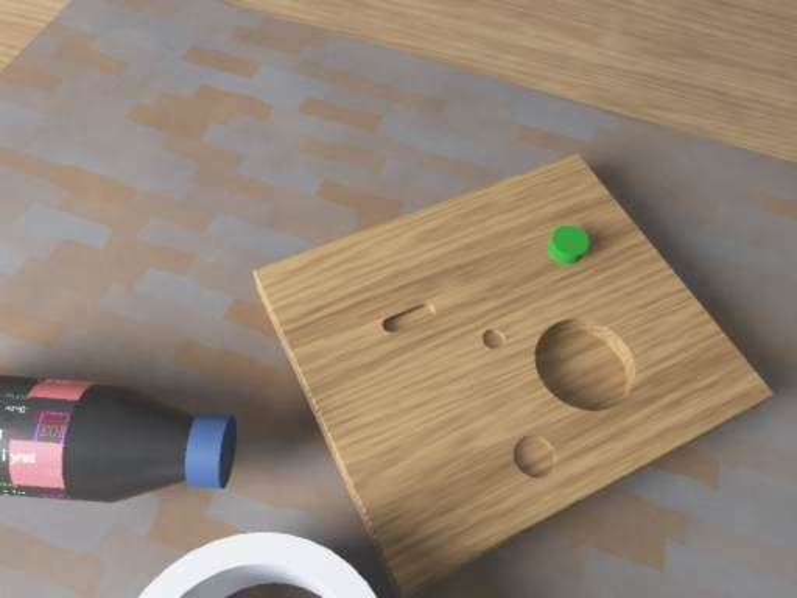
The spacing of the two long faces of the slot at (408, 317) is 0.8 cm.
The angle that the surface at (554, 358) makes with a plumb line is 90 degrees.
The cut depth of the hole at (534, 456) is 0.4 cm.
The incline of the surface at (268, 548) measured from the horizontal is 0 degrees.
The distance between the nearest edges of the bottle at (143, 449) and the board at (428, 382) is 3.3 cm.
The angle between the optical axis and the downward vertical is 31 degrees.
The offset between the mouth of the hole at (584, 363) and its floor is 1.1 cm.
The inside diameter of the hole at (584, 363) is 4.7 cm.
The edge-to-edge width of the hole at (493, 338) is 1.1 cm.
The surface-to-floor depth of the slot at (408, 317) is 0.5 cm.
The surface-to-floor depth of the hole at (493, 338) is 0.3 cm.
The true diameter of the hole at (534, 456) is 1.9 cm.
